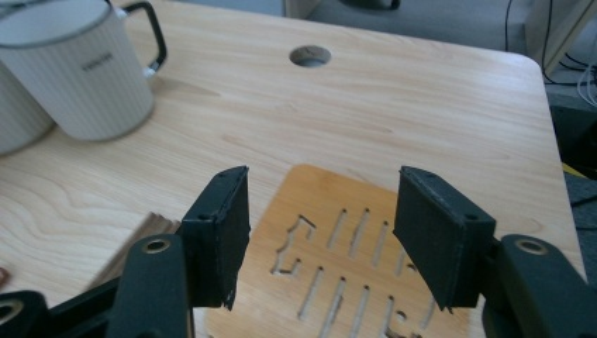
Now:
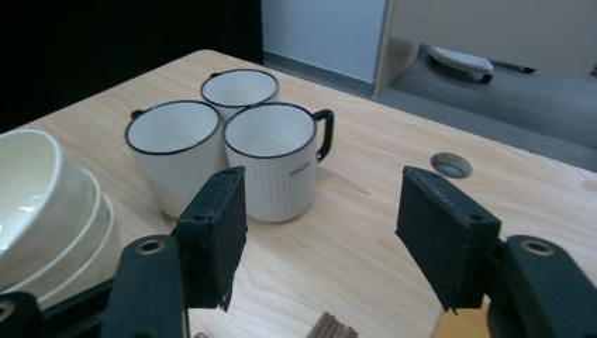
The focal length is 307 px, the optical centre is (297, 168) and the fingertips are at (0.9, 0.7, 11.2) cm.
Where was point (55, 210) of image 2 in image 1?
out of view
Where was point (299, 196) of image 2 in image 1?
[120, 103]
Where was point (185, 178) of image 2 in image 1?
out of view
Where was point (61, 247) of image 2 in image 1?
out of view
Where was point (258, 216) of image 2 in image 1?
[78, 134]
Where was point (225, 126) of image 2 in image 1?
out of view
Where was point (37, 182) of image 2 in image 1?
out of view
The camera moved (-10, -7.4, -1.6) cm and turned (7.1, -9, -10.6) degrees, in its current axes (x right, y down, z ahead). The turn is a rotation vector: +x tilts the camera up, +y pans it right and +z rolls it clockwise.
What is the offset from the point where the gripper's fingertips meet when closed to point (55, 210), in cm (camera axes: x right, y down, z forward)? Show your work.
Same point in image 1: out of view, so can't triangulate
Estimated depth ~ 18.9 cm
Right of the camera ~ -15.1 cm
Down from the camera ~ 2.6 cm
From the fingertips = (right, down, depth) - fingertips = (-15.1, 2.6, 18.9) - (0.9, 0.7, 11.2) = (-16.0, 1.9, 7.7) cm
If I closed now, would that point be between the fingertips? no
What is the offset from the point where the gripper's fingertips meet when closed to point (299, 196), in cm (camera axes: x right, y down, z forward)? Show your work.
Same point in image 1: (120, 103)
Lens distortion: small
With the camera's turn undone = (120, 103) rotated by (-7.1, 9, 10.6) degrees = (192, 121)
Parallax in x = 192 - 299 = -107 px
Pixels from centre = 192 - 297 = -105 px
Depth = (focal length * move right - pixels from centre * move ahead) / parallax = (307 * (-10) - (-105) * (-1.6)) / (-107) = (-3070 - 168) / (-107) = -3238 / (-107) = 30.3 cm
Right of the camera = (x - centre x) * depth / focal length = (299 - 297) * 30.3 / 307 = 0.2 cm
Down from the camera = (y - centre y) * depth / focal length = (196 - 168) * 30.3 / 307 = 2.8 cm
From the fingertips = (right, down, depth) - fingertips = (0.2, 2.8, 30.3) - (0.9, 0.7, 11.2) = (-0.7, 2.1, 19.1) cm
If I closed now, would that point be between the fingertips? no
